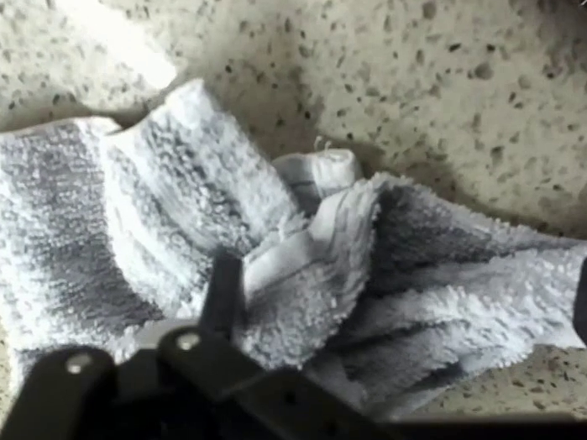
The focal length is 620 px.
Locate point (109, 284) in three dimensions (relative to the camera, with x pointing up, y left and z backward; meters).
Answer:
(-0.023, 0.065, -0.218)

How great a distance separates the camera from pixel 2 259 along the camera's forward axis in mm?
207

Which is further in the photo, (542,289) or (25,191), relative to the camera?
(25,191)

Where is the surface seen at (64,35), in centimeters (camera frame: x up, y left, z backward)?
(5.8, 7.2, -19.3)

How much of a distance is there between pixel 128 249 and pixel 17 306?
1.91 inches

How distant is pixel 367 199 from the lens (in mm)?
179

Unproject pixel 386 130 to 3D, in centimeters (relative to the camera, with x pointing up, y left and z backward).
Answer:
(2.6, -2.8, -18.2)

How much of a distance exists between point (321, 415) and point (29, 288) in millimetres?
154

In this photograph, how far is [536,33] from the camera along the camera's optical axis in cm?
15.8

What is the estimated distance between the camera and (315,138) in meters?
0.189

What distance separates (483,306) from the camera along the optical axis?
0.175 metres

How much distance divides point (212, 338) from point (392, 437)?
1.76 inches

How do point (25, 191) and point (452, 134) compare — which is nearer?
point (452, 134)

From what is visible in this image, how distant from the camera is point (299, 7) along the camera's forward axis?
6.68 inches

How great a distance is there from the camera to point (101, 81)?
0.198 metres

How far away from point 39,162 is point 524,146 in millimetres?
149

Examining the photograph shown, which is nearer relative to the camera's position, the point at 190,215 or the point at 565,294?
the point at 565,294

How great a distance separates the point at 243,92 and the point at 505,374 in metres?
0.135

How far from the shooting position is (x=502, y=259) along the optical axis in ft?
0.595

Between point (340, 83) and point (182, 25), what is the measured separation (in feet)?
0.162

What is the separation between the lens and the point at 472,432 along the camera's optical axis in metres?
0.095
